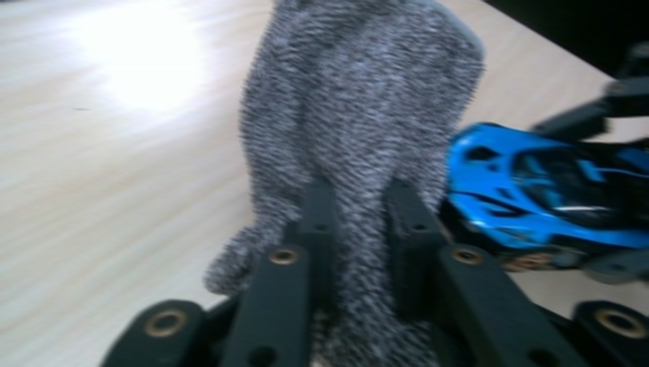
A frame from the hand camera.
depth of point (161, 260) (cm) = 16.2
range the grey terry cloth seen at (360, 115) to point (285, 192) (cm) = 3.5
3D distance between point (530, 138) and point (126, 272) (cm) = 20.4
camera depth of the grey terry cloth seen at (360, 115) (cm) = 10.5
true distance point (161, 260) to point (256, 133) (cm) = 9.2
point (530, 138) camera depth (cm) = 16.0
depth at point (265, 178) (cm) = 11.4
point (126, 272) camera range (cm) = 15.5
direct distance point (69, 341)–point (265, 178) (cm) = 11.0
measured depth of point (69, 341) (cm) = 13.6
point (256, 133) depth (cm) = 11.4
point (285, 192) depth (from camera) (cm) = 11.2
